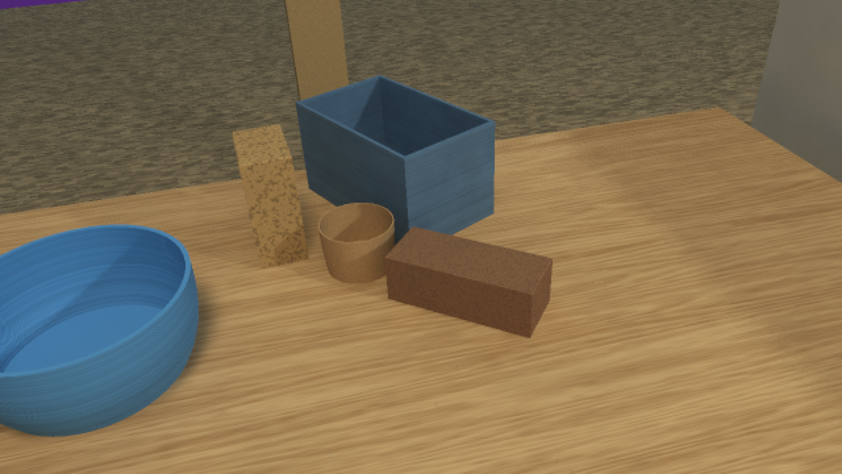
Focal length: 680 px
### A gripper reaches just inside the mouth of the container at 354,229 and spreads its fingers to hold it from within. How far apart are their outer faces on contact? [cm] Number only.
5.8

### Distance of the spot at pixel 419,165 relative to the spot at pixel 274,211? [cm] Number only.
11.9

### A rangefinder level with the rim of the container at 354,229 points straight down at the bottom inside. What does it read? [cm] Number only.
3.5

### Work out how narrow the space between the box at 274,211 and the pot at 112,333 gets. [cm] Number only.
6.3

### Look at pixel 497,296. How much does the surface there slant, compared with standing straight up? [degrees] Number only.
0

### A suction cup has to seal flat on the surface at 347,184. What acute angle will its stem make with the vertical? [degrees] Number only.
90

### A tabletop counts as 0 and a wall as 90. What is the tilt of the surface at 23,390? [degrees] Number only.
88

